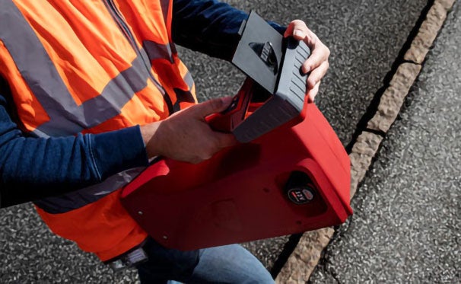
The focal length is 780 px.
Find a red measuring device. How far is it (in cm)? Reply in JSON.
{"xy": [255, 167], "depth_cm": 128.2}
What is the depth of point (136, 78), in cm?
129.2
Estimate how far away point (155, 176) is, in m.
1.309
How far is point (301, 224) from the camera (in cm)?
134.9
